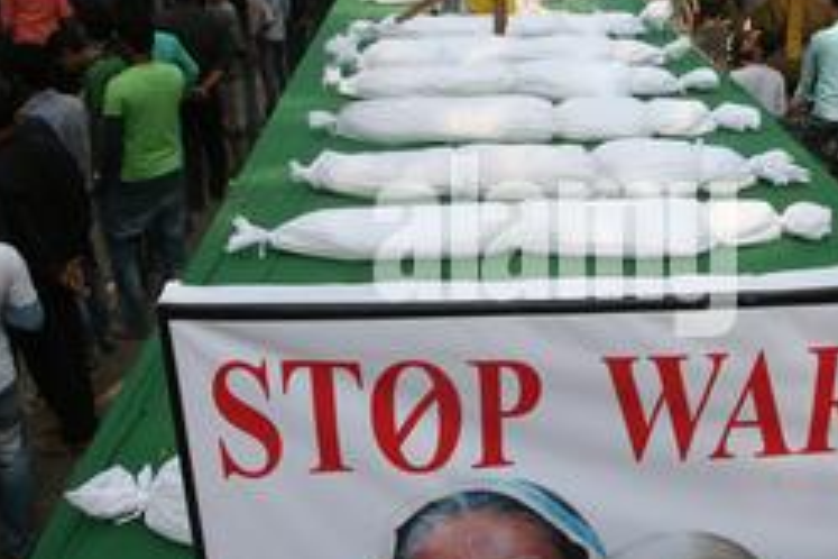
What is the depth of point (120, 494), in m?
3.443
